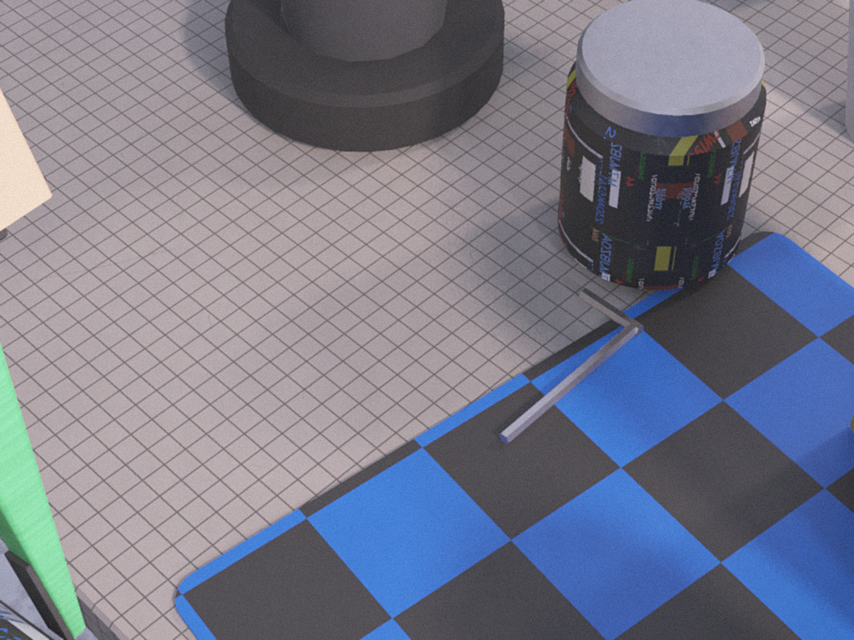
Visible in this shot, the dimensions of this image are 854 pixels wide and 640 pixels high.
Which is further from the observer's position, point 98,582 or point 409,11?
point 409,11

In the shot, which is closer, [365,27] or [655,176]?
[655,176]

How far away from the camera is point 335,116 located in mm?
726

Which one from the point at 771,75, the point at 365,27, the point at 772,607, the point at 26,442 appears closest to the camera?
the point at 26,442

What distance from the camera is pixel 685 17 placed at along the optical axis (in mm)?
643

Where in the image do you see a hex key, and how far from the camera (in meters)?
[584,368], 0.646 meters

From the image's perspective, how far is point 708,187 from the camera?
2.074 feet

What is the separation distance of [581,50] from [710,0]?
0.722 feet

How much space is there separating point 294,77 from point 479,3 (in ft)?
0.339

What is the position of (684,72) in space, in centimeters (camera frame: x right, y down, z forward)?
(10.2, -9.8, 61.9)

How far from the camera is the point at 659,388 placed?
644 mm

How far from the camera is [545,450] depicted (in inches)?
24.56

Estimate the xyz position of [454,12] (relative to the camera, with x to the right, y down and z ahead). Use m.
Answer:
(0.013, -0.150, 0.762)

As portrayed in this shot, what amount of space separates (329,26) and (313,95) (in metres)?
0.033

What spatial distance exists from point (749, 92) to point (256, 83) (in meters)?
0.243

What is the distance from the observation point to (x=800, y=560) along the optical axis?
0.587 meters

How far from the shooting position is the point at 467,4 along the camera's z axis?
0.766 m

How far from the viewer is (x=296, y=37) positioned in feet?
2.449
